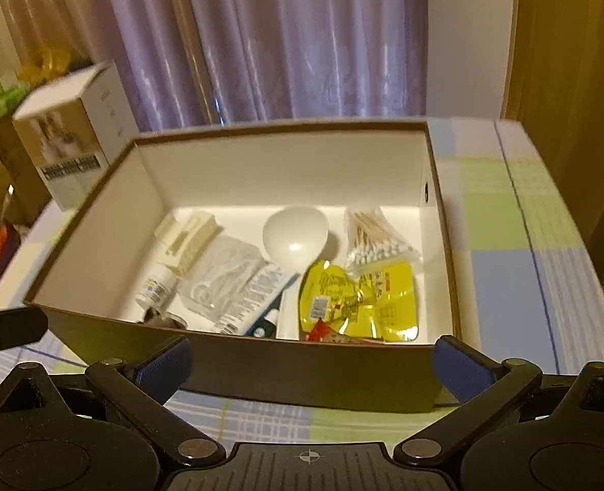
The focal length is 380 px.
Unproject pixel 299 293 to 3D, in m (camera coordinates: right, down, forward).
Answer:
(-0.003, 0.046, 0.364)

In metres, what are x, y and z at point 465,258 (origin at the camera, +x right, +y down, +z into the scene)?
(0.175, 0.013, 0.383)

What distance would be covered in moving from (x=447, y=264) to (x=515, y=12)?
0.46m

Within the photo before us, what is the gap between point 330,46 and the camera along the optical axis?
129.2 centimetres

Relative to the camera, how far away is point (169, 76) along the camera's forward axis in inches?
53.65

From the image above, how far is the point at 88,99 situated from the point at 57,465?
505mm

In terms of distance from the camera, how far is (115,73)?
0.50m

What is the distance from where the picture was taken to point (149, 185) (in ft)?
1.50

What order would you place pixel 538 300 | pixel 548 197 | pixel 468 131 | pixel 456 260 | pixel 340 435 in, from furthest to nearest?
1. pixel 468 131
2. pixel 548 197
3. pixel 456 260
4. pixel 538 300
5. pixel 340 435

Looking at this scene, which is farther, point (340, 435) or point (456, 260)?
point (456, 260)

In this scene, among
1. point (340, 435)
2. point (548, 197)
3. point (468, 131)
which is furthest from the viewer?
point (468, 131)

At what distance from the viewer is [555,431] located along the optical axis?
0.05 metres

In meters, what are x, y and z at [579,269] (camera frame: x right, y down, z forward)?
(0.307, 0.027, 0.342)

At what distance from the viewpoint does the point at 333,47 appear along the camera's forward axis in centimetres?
129.3

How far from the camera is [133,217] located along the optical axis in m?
0.43

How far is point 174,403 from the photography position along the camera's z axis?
31.6cm

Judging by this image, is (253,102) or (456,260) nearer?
(456,260)

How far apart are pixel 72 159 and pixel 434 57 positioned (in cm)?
108.6

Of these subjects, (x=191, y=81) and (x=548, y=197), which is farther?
(x=191, y=81)

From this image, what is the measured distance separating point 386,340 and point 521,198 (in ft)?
0.88

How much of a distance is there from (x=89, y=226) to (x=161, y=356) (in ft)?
1.02

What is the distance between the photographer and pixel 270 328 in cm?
34.5

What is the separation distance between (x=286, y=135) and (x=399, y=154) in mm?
121
